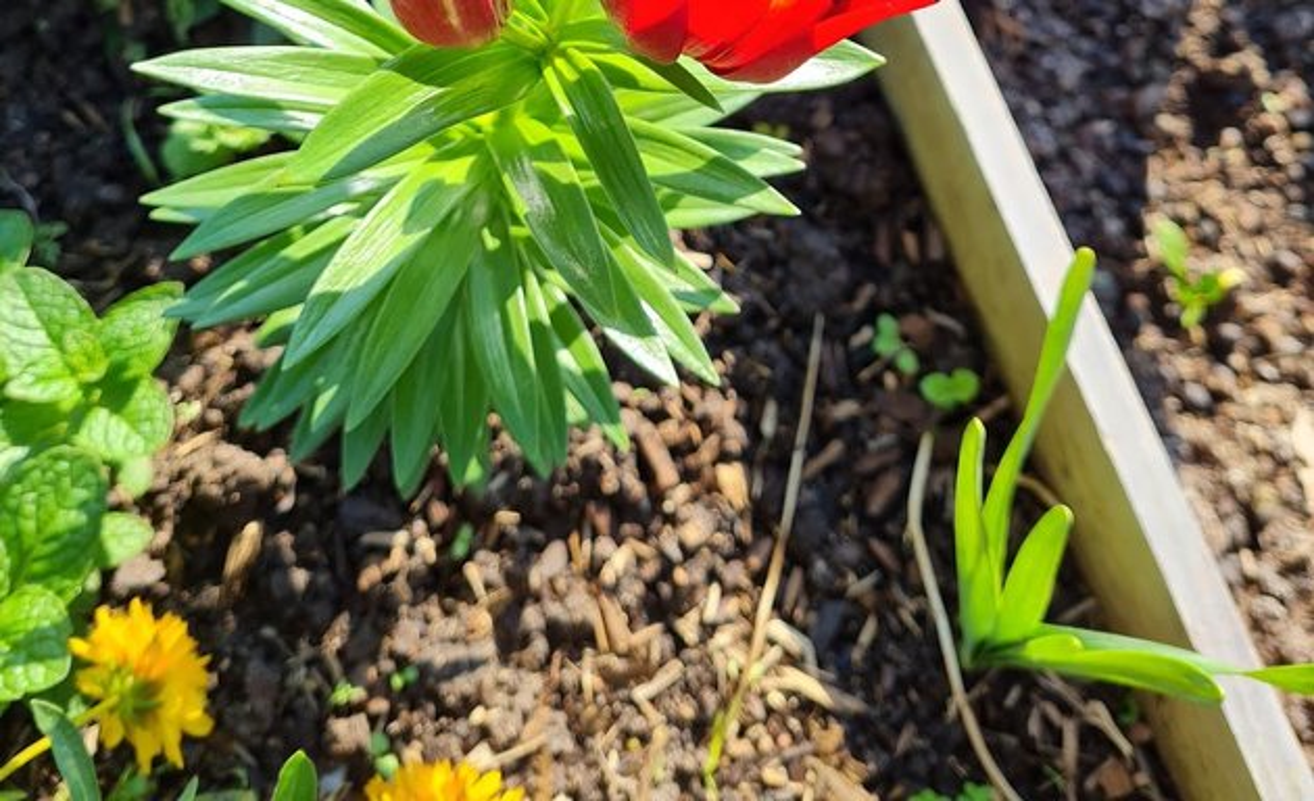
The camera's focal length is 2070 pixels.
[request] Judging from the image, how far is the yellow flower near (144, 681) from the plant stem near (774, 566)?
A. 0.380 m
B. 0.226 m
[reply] B
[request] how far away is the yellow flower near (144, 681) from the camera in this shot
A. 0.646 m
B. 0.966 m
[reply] A
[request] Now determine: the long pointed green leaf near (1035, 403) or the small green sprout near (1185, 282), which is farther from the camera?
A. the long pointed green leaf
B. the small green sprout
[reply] B
